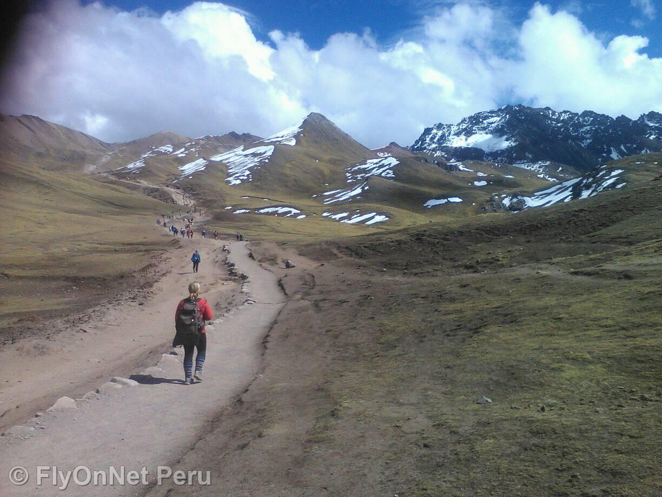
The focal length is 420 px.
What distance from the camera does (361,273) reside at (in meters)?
38.5

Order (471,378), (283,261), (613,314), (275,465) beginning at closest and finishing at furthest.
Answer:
1. (275,465)
2. (471,378)
3. (613,314)
4. (283,261)

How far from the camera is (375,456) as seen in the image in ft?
26.6

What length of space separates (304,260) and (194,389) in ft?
124

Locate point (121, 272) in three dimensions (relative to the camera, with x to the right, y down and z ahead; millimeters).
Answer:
(-24645, 2767, 49438)

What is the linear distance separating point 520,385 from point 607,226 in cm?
3194

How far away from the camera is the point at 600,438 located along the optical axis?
709 cm

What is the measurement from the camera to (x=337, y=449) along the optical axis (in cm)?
863

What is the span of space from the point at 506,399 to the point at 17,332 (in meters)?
26.4

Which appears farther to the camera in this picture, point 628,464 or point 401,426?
point 401,426

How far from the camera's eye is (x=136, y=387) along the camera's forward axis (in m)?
12.7

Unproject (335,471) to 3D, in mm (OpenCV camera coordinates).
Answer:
(85, 4113, 7750)

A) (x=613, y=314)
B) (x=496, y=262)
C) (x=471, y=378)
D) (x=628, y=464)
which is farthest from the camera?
(x=496, y=262)

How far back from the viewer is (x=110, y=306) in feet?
92.8

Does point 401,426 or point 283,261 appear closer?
point 401,426

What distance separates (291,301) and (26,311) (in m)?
19.8

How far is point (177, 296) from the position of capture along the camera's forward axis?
34656mm

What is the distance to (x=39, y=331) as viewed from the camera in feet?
77.4

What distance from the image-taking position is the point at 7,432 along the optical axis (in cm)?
945

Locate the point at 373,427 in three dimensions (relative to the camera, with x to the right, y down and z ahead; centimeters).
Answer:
(95, 401, 941)

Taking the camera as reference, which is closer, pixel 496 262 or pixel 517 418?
pixel 517 418

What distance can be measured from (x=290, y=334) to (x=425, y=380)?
10179 millimetres

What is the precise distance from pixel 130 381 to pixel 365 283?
21610 millimetres
